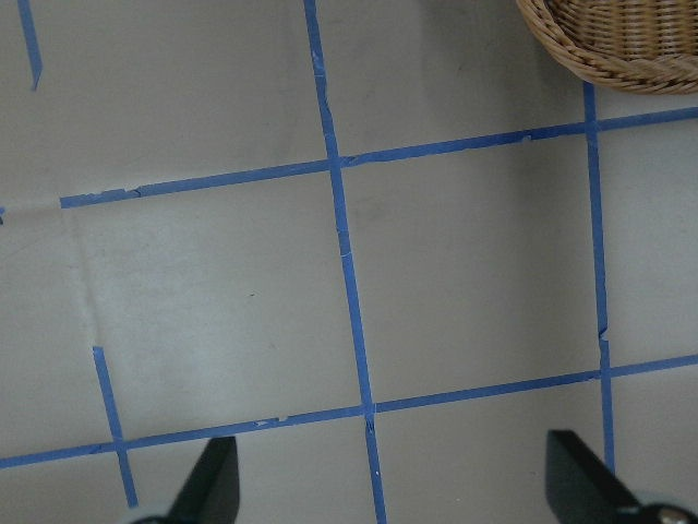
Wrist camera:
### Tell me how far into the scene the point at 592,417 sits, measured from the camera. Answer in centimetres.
51 centimetres from the camera.

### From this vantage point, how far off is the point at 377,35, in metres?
0.44 metres, roughly.

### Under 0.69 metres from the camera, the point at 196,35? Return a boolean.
True

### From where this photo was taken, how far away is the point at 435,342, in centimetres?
Its depth is about 49 centimetres.

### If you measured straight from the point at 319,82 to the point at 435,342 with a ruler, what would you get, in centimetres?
Around 26 centimetres, point to point.

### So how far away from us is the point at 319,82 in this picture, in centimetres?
Estimated at 45 centimetres.

